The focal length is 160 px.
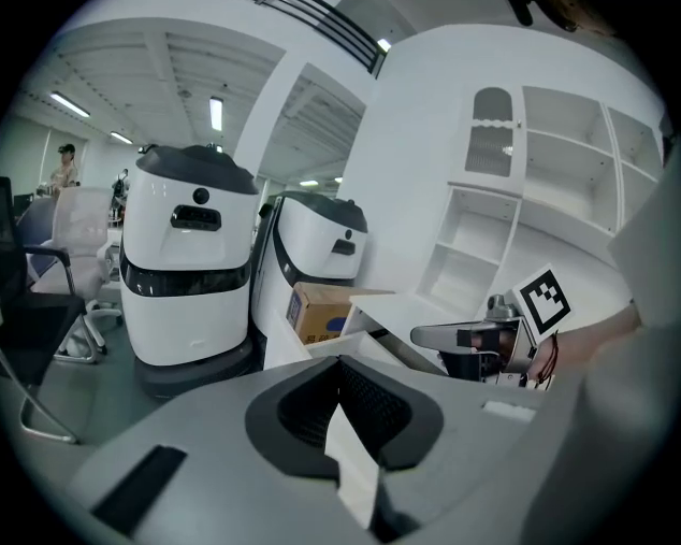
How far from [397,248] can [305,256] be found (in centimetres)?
59.9

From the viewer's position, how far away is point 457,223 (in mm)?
700

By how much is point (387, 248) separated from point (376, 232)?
16.1 cm

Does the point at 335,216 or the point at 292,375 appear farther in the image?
the point at 335,216

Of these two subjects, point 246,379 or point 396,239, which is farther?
point 396,239

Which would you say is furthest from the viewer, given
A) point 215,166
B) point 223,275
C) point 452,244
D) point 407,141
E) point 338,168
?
point 338,168

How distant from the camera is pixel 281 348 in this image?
0.25 m

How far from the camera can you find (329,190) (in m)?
4.86

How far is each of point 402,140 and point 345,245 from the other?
0.99 m

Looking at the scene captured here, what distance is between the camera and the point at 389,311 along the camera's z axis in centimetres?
42.7

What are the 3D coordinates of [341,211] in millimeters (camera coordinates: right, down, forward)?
(3, -303, 771)

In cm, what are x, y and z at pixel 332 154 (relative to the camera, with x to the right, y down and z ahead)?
(-17.3, -261.8, 311.7)

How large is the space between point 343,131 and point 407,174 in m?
2.14

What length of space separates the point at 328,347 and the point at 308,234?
513 mm

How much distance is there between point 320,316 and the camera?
542 millimetres

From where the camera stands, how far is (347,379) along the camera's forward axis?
90mm

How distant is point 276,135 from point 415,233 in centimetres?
364.4

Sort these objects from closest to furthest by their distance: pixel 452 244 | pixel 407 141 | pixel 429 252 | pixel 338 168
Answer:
1. pixel 429 252
2. pixel 452 244
3. pixel 407 141
4. pixel 338 168

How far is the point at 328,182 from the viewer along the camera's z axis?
454.3cm

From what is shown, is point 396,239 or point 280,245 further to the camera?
point 396,239

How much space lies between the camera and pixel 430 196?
854 mm

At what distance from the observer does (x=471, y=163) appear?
0.47 m

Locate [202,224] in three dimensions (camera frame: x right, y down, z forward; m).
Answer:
(-0.460, -0.162, 0.431)
